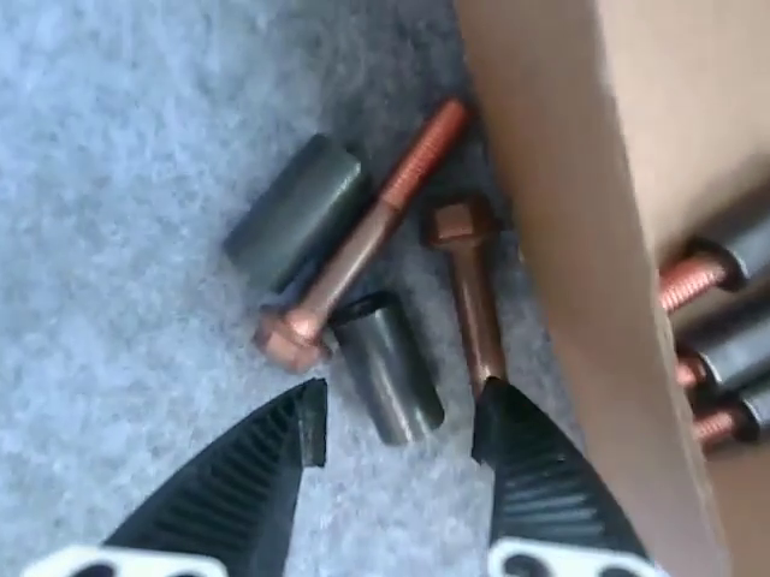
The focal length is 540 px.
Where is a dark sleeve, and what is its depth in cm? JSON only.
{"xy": [388, 367], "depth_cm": 12.6}
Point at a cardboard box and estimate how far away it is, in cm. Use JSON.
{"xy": [564, 241], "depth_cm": 10.5}
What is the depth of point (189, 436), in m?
0.135
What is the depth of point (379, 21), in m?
0.124
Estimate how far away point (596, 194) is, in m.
0.084
